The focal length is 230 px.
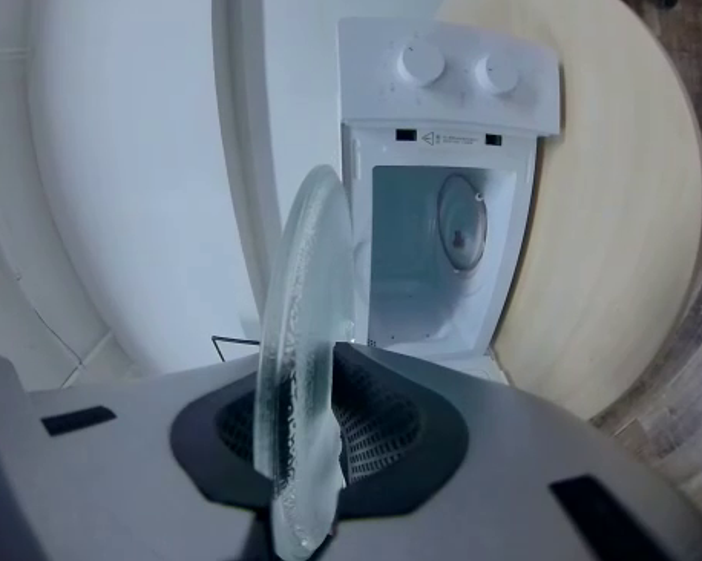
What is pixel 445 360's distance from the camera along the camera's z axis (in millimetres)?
362

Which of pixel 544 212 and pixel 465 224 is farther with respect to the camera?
pixel 465 224

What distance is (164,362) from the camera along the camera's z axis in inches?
65.49

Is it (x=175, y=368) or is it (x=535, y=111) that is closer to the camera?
(x=535, y=111)

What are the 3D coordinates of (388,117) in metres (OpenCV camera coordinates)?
(0.035, -0.139, 0.168)

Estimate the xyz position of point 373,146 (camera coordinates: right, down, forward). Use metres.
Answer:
(0.024, -0.134, 0.208)

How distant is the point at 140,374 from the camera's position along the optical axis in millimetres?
1870

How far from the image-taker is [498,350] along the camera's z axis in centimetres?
35.4

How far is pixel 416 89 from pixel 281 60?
2.850 ft

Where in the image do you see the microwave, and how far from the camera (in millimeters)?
(448, 227), 441 millimeters

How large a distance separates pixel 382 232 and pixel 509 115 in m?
0.377

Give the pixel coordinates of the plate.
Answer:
(307, 308)

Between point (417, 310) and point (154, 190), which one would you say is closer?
point (417, 310)

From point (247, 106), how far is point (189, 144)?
11.32 inches

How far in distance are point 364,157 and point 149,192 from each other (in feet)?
3.754

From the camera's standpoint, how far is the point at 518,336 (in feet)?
1.013

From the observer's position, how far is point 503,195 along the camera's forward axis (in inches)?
10.20

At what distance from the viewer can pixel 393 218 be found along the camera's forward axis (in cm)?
51.4

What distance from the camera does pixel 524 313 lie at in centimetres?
29.6
